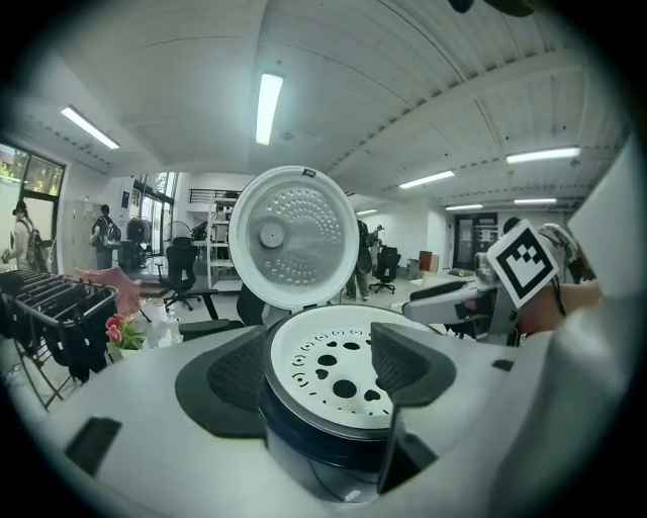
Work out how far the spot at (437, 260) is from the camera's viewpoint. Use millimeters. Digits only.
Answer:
4358
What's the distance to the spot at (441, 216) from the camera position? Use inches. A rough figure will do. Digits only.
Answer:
175
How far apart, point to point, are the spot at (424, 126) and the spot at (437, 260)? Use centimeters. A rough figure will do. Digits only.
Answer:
419
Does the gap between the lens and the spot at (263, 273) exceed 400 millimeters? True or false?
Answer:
False
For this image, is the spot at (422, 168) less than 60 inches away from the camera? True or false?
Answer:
False
